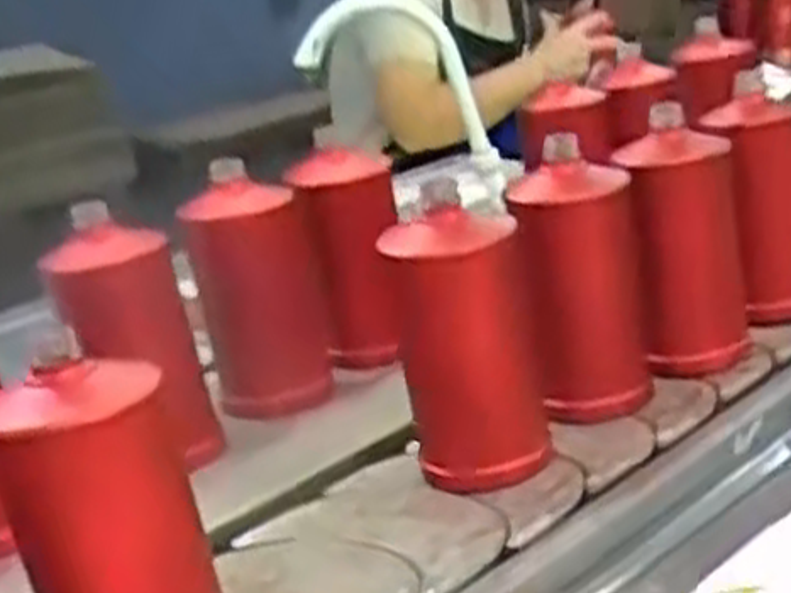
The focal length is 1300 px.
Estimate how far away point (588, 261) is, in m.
0.852
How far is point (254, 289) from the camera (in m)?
0.954
